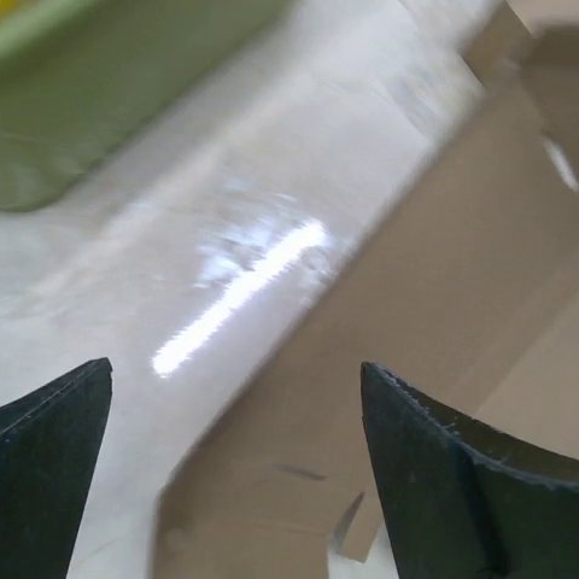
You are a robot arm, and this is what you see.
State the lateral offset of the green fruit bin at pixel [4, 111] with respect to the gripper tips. 10.5 cm to the left.
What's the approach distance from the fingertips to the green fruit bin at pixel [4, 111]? 12.0 cm.
